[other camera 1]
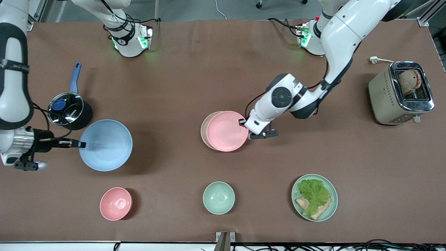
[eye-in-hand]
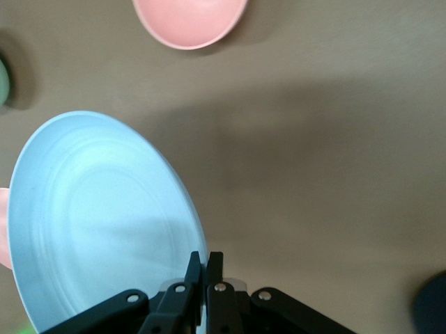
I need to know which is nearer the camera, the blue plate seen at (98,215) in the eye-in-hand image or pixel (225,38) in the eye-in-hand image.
The blue plate seen at (98,215) in the eye-in-hand image

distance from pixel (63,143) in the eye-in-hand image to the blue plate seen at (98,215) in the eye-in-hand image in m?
0.060m

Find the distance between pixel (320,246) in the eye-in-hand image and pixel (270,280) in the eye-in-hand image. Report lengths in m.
0.101m

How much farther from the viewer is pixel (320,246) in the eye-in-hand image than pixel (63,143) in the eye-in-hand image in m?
0.171m

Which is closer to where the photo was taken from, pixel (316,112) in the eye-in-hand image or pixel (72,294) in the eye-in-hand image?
Pixel (72,294) in the eye-in-hand image

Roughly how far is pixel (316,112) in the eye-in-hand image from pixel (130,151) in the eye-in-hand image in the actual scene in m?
0.227m

